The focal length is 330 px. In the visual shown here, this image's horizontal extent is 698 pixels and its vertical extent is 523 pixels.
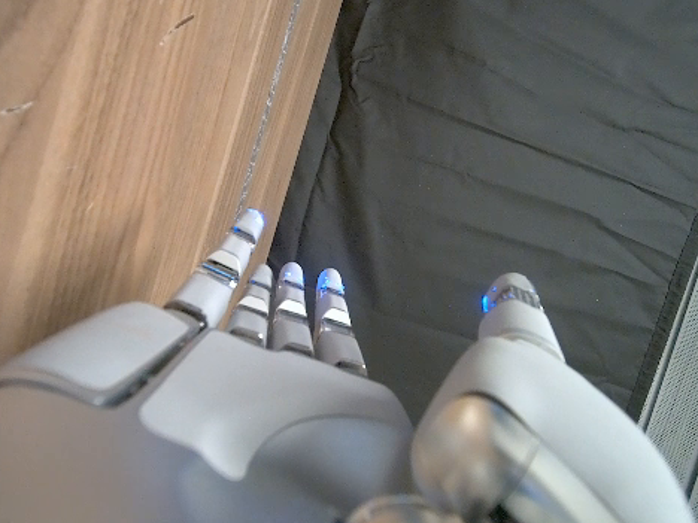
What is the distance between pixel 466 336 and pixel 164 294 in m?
0.572

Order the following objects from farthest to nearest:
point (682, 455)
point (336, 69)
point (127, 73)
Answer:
point (682, 455), point (336, 69), point (127, 73)

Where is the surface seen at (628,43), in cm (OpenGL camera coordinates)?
(53.5, 38.6, -68.6)

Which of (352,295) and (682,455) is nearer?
(352,295)

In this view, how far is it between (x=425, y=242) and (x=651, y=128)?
484 millimetres

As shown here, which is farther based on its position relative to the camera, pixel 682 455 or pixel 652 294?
pixel 682 455

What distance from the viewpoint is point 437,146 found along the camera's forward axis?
2.178 feet

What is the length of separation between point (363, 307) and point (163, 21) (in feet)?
1.768

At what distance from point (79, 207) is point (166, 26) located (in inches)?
4.03

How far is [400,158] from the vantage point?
66.0cm

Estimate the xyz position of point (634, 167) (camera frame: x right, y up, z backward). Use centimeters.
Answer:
(55.8, 16.9, -69.3)

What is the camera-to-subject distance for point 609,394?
69.7cm

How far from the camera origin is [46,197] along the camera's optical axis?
131 mm

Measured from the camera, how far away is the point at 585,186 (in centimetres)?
68.6

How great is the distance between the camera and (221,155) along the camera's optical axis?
0.295 m

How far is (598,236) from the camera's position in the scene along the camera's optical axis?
2.263 feet

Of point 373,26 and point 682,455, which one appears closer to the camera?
point 373,26

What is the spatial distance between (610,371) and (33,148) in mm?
900

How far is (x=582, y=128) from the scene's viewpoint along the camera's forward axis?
2.244 feet

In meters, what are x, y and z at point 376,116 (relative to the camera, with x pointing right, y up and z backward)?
(0.051, 0.258, -0.656)

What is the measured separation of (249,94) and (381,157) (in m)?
0.373

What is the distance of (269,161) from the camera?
0.456 metres

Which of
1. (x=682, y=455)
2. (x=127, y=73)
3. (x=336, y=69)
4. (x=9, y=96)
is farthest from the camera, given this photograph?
(x=682, y=455)
